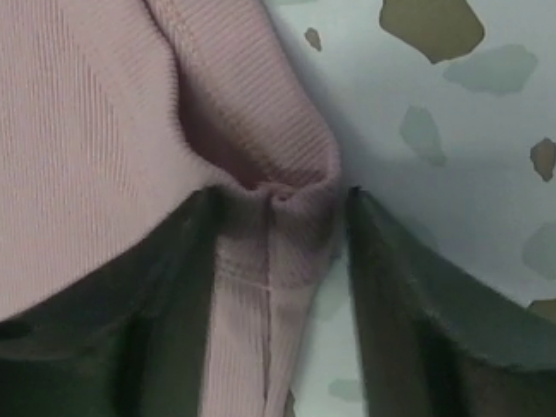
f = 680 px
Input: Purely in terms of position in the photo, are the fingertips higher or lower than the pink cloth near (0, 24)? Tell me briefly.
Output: The fingertips are lower in the photo.
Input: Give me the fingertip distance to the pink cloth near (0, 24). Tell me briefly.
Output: About 0.089 m from the pink cloth.
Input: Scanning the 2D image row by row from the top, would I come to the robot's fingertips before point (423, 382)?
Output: Yes.
